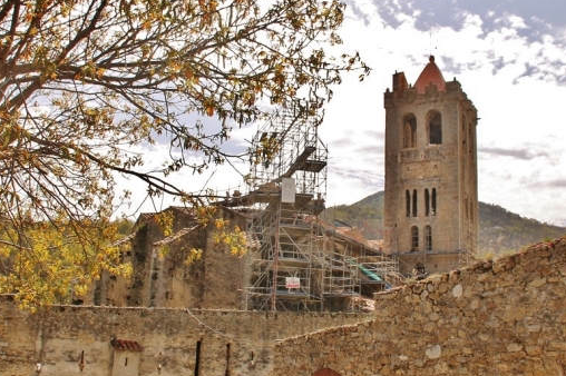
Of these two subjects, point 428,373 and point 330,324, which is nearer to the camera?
point 428,373

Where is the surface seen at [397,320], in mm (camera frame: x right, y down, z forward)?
(1431, 1669, 8043)

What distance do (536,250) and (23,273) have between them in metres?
7.58

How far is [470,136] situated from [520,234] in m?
31.8

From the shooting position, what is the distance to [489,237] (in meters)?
76.6

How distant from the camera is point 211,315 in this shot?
2095 centimetres

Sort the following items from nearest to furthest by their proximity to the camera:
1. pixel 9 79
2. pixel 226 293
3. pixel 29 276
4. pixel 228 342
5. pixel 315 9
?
pixel 9 79
pixel 315 9
pixel 29 276
pixel 228 342
pixel 226 293

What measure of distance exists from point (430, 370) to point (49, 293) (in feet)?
21.6

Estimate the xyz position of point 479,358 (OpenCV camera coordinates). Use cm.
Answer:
(199, 173, 646)

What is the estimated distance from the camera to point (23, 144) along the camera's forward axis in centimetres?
673

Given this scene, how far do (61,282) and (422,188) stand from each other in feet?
132

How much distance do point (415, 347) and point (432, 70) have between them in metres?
47.0

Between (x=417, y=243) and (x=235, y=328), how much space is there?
2930cm

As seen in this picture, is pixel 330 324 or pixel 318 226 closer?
pixel 330 324

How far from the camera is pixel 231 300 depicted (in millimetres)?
30948

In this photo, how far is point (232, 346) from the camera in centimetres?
2093

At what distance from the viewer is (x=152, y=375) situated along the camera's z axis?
19.8m

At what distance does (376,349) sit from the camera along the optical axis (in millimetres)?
8444

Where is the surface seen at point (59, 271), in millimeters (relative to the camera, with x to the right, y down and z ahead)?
(-3530, 1336, 10486)

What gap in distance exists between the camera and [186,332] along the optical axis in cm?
2053

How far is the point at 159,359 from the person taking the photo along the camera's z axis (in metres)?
20.1

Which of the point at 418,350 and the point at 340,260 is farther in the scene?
the point at 340,260

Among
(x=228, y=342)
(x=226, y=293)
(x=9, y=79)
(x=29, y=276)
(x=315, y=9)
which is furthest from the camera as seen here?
(x=226, y=293)
